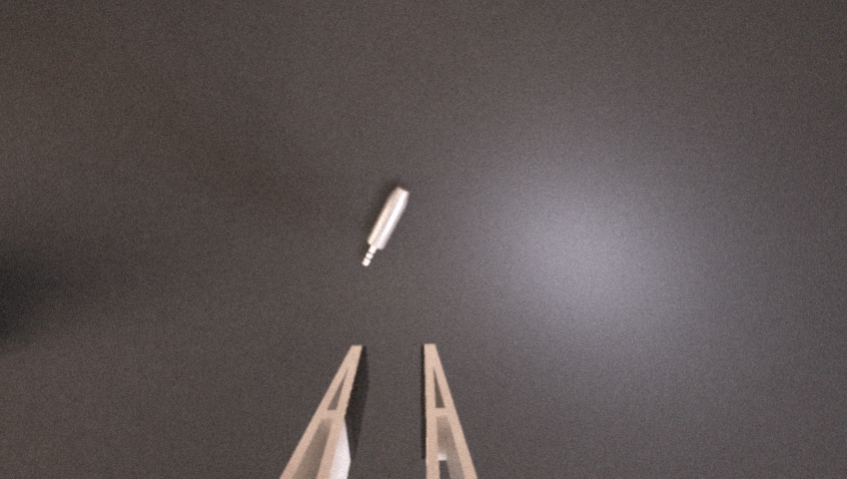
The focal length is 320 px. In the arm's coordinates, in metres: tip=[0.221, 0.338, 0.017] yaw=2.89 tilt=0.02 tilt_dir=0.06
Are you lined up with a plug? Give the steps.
Plug: at (387, 221)
Spot straight below the gripper: (406, 270)
Error right in the picture ≈ -0.008 m
Error up in the picture ≈ 0.033 m
Picture right, in the arm's axes = (cos(yaw), sin(yaw)) = (cos(2.89), sin(2.89)) = (-0.969, 0.249)
Picture up, in the arm's axes = (-sin(yaw), cos(yaw)) = (-0.249, -0.969)
Move = error right * picture right + error up * picture up = -0.008 * (-0.969, 0.249) + 0.033 * (-0.249, -0.969) = (0.000, -0.034) m
Goal = tip + move = (0.221, 0.338) + (0.000, -0.034) = (0.221, 0.304) m
Distance to move = sqrt(0.000^2 + (-0.034)^2) = 0.034 m
Lined up (within 0.02 m)? 0.034 >= 0.02, so no
